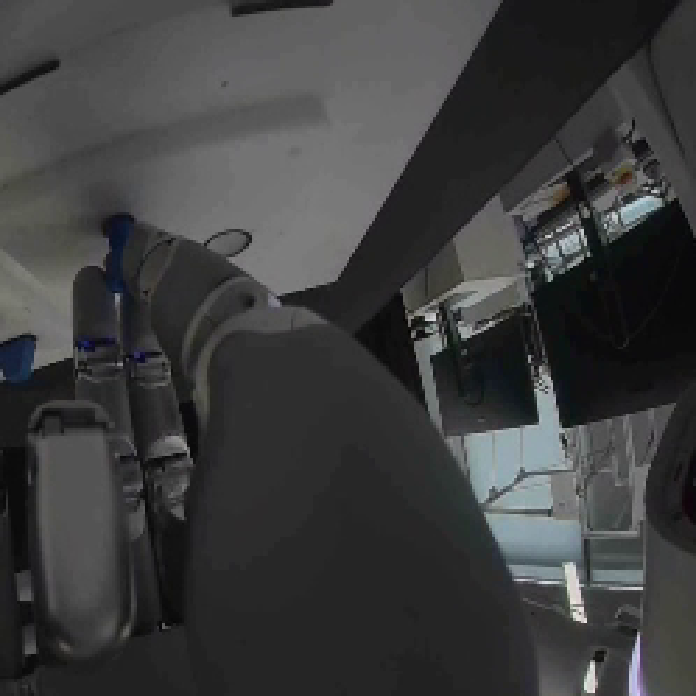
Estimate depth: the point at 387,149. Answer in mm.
149
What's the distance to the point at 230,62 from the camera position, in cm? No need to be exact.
8
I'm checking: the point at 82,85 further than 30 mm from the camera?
Yes
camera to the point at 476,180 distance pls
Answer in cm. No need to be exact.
21
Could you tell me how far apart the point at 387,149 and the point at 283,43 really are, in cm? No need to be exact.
7
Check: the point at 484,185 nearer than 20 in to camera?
Yes
